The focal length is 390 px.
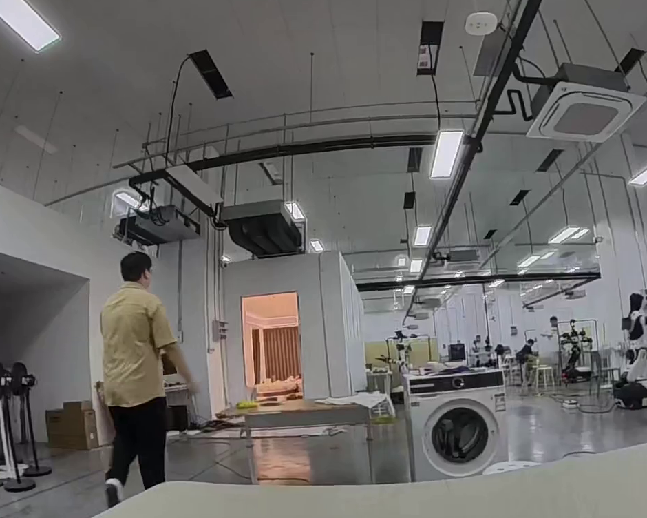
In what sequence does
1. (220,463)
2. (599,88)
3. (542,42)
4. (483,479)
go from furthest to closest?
1. (542,42)
2. (220,463)
3. (599,88)
4. (483,479)

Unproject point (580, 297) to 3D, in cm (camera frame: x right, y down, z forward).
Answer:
(613.0, 72.5, 796.3)

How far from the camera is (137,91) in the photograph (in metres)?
5.799

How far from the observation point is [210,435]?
545.4 cm

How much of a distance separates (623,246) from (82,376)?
9437 millimetres

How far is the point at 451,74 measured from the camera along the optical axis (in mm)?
5719

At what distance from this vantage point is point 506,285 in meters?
8.342

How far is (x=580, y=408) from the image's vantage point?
172.01 inches

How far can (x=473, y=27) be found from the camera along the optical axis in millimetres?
2550

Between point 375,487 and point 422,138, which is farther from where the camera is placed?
point 422,138

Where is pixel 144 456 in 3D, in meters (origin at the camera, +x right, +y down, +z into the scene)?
(-1.272, 1.242, 2.266)

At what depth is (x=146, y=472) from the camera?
88.80 inches

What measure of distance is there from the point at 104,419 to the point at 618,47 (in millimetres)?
9285

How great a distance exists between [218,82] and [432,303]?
6.211 metres

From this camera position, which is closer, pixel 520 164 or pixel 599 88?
pixel 599 88

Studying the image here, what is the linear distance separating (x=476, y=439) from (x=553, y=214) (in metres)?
8.376

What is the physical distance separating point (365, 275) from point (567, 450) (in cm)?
712.3

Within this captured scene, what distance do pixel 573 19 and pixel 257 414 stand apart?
19.657 feet

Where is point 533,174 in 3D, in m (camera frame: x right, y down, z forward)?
(5.107, -2.333, 8.793)

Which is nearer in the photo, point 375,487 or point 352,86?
point 375,487

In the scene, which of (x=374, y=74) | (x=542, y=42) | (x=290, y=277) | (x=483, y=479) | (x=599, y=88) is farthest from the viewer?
(x=290, y=277)

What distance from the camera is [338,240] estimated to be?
10.011 meters

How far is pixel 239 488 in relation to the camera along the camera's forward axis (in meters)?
1.098
